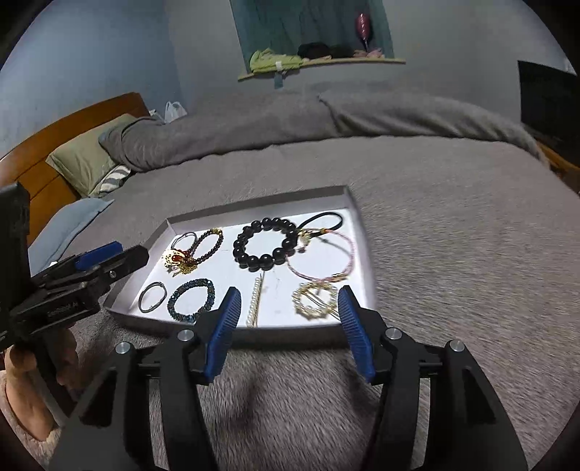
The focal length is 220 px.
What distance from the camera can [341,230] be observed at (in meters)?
0.254

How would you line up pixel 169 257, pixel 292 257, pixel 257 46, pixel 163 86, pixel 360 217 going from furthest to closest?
pixel 257 46
pixel 163 86
pixel 169 257
pixel 292 257
pixel 360 217

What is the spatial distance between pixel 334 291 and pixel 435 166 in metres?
0.337

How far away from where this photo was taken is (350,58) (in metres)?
1.604

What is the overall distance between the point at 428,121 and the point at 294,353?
640 mm

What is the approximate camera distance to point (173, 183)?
579 mm

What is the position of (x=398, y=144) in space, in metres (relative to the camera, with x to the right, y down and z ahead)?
(0.265, -0.223, 0.454)

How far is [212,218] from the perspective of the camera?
12.65 inches

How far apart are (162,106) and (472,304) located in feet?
7.545

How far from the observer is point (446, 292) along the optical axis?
0.155 m

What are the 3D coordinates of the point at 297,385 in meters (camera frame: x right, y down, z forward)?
(0.007, 0.104, 0.132)

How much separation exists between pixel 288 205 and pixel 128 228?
0.389 meters

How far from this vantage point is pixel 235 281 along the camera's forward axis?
23.3cm

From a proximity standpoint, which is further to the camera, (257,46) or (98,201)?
(257,46)

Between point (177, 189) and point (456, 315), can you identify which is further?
point (177, 189)

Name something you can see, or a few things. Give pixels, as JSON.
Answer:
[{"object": "pink cord bracelet", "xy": [321, 257]}, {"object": "pearl ring brooch", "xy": [314, 300]}]

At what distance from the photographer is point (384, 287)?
18.1 centimetres

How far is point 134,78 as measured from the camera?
1.158m
